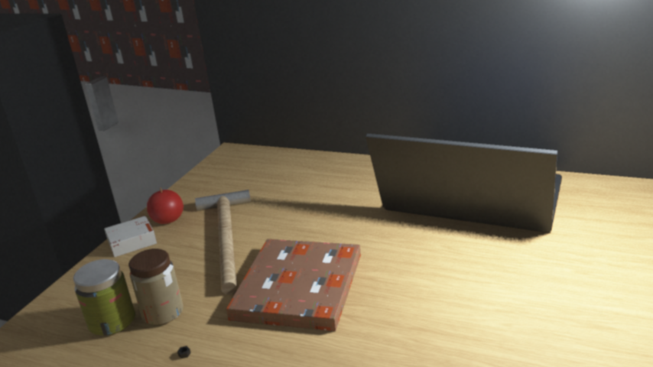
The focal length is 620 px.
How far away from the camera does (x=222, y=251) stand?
1078mm

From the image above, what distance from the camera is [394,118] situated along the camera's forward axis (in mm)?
1361

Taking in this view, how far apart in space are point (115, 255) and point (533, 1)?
907 mm

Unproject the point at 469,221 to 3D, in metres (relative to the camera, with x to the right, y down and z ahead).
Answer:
(0.264, 0.070, 1.136)

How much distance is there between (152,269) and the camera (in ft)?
2.973

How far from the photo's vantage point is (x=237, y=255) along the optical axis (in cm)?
110.6

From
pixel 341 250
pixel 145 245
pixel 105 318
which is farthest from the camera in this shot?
pixel 145 245

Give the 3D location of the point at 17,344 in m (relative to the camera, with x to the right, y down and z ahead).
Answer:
(-0.473, 0.246, 0.944)

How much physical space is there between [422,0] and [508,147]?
40.7cm

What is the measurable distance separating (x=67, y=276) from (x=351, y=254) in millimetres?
507

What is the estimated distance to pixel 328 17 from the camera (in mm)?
1307

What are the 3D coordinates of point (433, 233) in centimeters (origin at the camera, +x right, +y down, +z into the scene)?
(19.3, 9.1, 111.4)

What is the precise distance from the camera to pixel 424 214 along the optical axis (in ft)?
3.833

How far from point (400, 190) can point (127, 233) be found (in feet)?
1.691

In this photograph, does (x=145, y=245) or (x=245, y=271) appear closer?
(x=245, y=271)

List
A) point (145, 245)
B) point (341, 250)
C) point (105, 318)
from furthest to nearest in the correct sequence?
point (145, 245) → point (341, 250) → point (105, 318)

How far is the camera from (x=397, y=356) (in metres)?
0.850

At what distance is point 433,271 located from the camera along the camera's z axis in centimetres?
101.5

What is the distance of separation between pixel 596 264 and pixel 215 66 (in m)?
0.942

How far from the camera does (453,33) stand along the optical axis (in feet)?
4.026

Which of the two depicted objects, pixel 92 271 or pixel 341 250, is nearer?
pixel 92 271

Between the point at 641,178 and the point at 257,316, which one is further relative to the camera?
the point at 641,178

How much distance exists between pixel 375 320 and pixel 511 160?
1.096 ft
